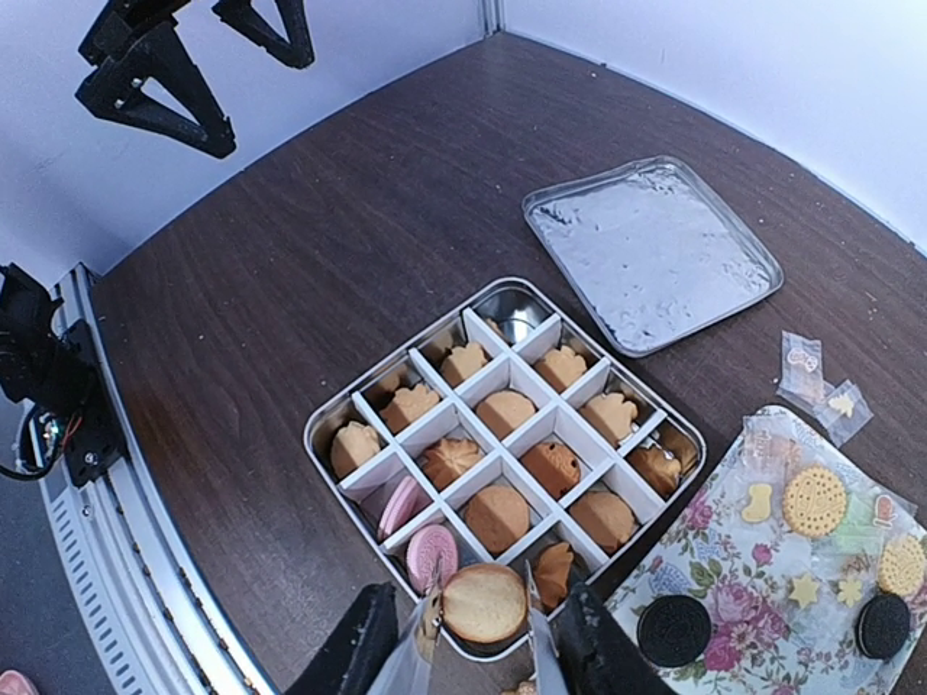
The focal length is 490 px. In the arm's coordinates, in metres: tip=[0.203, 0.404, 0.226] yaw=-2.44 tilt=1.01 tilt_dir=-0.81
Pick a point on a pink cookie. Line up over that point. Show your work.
Pink cookie: at (432, 542)
Spot straight below the gripper: (511, 624)
Offset right in the image: about -0.041 m
Offset up in the image: about 0.046 m
Image right, in the arm's axes = (cos(yaw), sin(yaw)) = (cos(-2.44), sin(-2.44)) = (-0.764, -0.645)
Image up, in the arm's axes = (-sin(yaw), cos(yaw)) = (0.645, -0.764)
Move = offset right * image right + offset up * image up = -0.041 * (-0.764, -0.645) + 0.046 * (0.645, -0.764) = (0.061, -0.009) m
New position = tip + move = (0.203, 0.404) + (0.061, -0.009) = (0.264, 0.395) m
Length of the move = sqrt(0.061^2 + (-0.009)^2) = 0.062 m
Lined up before the move (within 0.02 m)? 0.062 >= 0.02, so no
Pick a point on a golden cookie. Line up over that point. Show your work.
Golden cookie: at (816, 493)
Spot straight below the gripper: (511, 624)
Offset right in the image: about 0.210 m
Offset up in the image: about 0.055 m
Image right, in the arm's axes = (cos(yaw), sin(yaw)) = (cos(-2.44), sin(-2.44)) = (-0.764, -0.645)
Image up, in the arm's axes = (-sin(yaw), cos(yaw)) = (0.645, -0.764)
Move = offset right * image right + offset up * image up = 0.210 * (-0.764, -0.645) + 0.055 * (0.645, -0.764) = (-0.125, -0.177) m
New position = tip + move = (0.203, 0.404) + (-0.125, -0.177) = (0.078, 0.227) m
Length of the move = sqrt((-0.125)^2 + (-0.177)^2) = 0.217 m
Lined up before the move (within 0.02 m)? 0.217 >= 0.02, so no
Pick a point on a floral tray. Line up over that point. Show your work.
Floral tray: at (774, 647)
Spot straight below the gripper: (511, 624)
Offset right in the image: about 0.169 m
Offset up in the image: about -0.040 m
Image right, in the arm's axes = (cos(yaw), sin(yaw)) = (cos(-2.44), sin(-2.44)) = (-0.764, -0.645)
Image up, in the arm's axes = (-sin(yaw), cos(yaw)) = (0.645, -0.764)
Move = offset right * image right + offset up * image up = 0.169 * (-0.764, -0.645) + (-0.040) * (0.645, -0.764) = (-0.155, -0.078) m
New position = tip + move = (0.203, 0.404) + (-0.155, -0.078) = (0.048, 0.326) m
Length of the move = sqrt((-0.155)^2 + (-0.078)^2) = 0.174 m
Lined up before the move (within 0.02 m)? 0.174 >= 0.02, so no
